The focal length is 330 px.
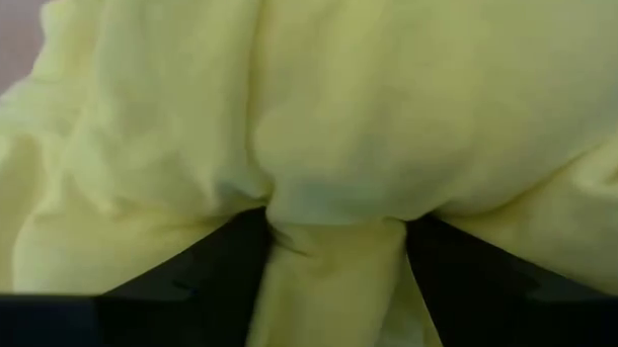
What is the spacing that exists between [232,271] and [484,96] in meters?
0.066

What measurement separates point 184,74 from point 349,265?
6.3 cm

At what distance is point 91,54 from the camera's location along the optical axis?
0.098 meters

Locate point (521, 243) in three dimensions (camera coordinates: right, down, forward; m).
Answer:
(0.052, 0.017, 0.080)

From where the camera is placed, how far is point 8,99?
10.4cm

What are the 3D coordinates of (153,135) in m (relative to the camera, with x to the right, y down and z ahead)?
(-0.040, -0.010, 0.084)

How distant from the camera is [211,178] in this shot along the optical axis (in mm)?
83

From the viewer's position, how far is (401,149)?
0.245ft

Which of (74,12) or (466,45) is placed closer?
(466,45)

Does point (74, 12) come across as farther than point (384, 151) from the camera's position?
Yes

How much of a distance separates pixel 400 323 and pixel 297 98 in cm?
6.9

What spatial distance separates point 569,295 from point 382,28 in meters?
0.061

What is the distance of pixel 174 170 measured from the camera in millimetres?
85

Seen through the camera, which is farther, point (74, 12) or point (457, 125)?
point (74, 12)

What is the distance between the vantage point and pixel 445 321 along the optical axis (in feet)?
0.272

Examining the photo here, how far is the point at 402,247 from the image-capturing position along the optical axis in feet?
0.292

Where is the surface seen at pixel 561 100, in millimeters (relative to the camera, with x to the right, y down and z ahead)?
(54, -16, 70)

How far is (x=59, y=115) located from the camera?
99mm

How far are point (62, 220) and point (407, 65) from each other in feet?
0.330

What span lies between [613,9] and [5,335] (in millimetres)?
112

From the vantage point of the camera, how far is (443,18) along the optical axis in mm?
70
